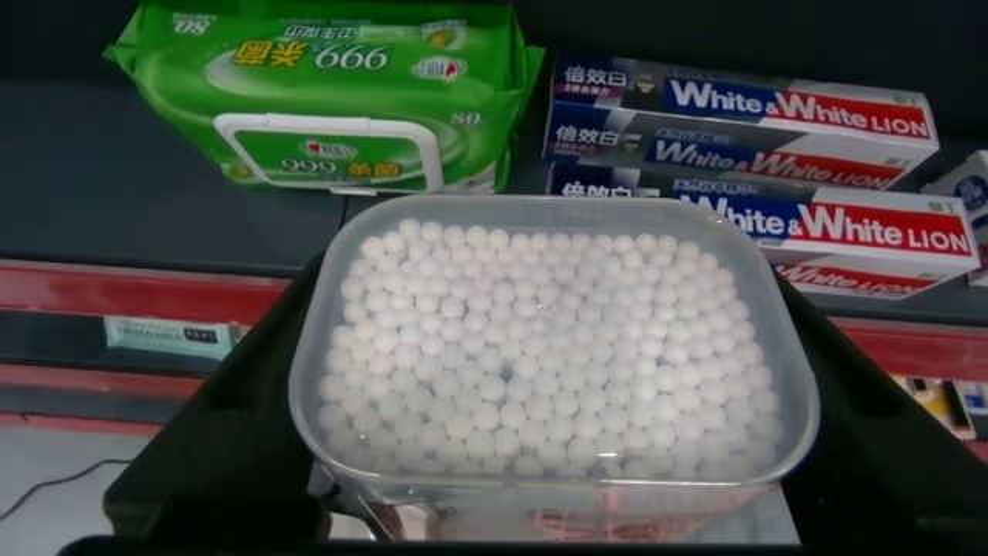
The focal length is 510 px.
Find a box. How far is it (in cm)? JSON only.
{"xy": [646, 115], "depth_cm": 29.9}
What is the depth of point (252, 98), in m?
0.249
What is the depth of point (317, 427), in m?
0.080
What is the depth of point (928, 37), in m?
0.281
